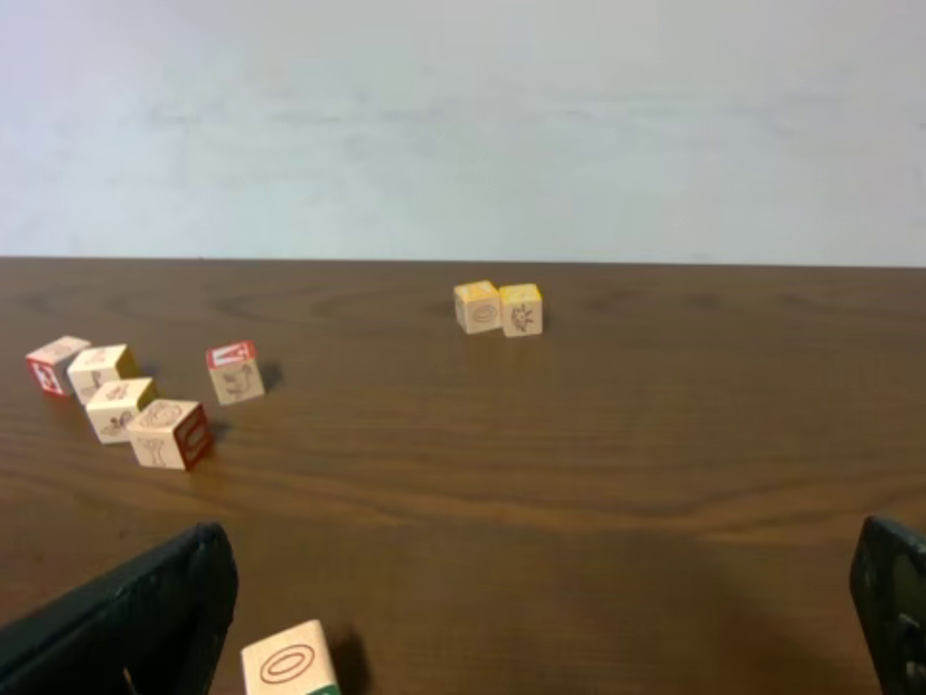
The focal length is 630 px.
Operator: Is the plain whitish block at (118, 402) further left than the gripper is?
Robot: yes
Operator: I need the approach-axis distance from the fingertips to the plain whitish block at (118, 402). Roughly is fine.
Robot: 25cm
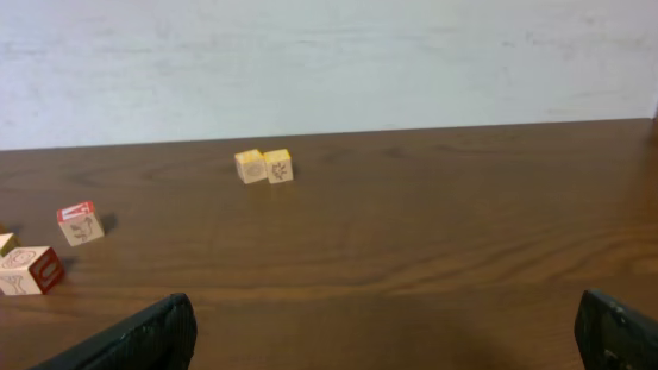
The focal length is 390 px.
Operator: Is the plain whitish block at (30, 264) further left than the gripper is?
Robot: yes
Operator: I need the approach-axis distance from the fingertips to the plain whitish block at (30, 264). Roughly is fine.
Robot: 18cm
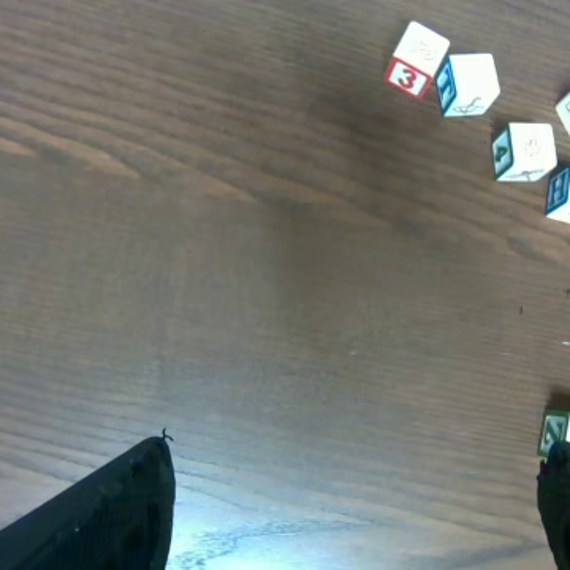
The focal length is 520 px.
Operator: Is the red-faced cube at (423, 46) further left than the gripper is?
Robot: no
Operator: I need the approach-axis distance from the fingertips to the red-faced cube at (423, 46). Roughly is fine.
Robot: 29cm
